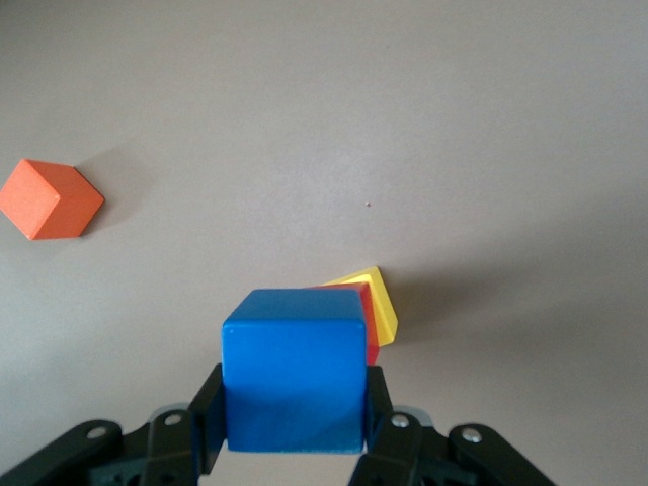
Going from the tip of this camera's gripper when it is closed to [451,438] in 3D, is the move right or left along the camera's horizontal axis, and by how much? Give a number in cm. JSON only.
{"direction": "right", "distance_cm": 4.5}

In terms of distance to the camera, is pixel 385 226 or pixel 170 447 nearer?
pixel 170 447

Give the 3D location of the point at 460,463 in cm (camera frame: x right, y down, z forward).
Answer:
(3.5, 5.7, 10.1)

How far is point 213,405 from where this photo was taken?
12.7 centimetres

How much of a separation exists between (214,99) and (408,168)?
6.97 inches

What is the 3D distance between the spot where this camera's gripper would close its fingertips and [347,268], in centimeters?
16.2

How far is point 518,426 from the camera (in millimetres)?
294

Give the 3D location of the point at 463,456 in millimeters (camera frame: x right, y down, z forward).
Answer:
(35, 54, 99)

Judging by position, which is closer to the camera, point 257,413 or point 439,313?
point 257,413

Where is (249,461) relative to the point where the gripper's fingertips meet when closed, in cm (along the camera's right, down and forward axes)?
(-5.8, 13.5, 18.5)

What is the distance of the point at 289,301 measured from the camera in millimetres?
167

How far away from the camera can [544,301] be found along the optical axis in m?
0.285

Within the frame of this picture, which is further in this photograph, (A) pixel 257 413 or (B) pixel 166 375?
(B) pixel 166 375

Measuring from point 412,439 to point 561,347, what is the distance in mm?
234

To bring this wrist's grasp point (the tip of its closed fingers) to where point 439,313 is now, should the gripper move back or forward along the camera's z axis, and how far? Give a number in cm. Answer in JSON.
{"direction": "forward", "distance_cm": 14.0}

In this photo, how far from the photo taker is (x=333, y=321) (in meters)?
0.138

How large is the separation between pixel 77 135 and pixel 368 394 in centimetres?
38.2

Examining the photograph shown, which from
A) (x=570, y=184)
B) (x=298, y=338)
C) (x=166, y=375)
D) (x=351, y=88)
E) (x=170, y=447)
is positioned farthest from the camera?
(x=166, y=375)

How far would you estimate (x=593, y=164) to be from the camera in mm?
272

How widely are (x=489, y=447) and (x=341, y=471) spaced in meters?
0.269

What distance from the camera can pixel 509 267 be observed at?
0.289 metres

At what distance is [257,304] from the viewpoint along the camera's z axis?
0.536ft

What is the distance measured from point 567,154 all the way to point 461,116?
0.079 m

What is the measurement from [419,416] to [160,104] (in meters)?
0.337

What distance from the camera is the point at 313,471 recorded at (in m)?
0.335

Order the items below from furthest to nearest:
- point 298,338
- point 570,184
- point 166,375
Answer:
point 166,375
point 570,184
point 298,338

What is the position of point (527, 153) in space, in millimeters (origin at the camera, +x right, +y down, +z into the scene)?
(145, -66, 282)
